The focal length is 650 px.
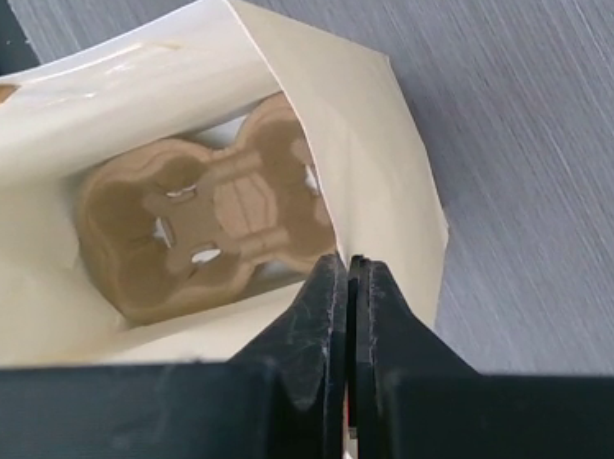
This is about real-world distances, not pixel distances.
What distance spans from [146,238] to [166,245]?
0.037 ft

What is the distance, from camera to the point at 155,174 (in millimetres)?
345

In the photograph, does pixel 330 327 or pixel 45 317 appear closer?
pixel 330 327

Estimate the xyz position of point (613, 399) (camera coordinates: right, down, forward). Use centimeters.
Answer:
(1.6, 0.9, 3.3)

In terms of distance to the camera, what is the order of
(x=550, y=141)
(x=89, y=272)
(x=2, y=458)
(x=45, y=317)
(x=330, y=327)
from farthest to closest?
(x=550, y=141) → (x=89, y=272) → (x=45, y=317) → (x=330, y=327) → (x=2, y=458)

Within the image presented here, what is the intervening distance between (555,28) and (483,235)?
0.141m

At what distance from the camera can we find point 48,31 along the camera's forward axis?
43.8 centimetres

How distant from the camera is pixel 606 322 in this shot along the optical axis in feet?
1.347

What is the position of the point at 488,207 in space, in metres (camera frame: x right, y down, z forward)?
(0.119, -0.015, 0.412)

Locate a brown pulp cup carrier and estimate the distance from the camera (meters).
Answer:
(194, 213), 0.364 meters

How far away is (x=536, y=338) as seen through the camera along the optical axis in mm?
419

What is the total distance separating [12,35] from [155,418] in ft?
1.557

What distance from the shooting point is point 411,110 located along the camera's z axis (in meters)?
0.409

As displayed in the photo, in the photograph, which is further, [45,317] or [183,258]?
[183,258]

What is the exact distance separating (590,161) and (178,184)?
10.09 inches

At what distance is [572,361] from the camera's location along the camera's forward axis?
1.370 ft

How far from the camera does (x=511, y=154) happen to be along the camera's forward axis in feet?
1.329

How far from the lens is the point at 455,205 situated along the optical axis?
414mm
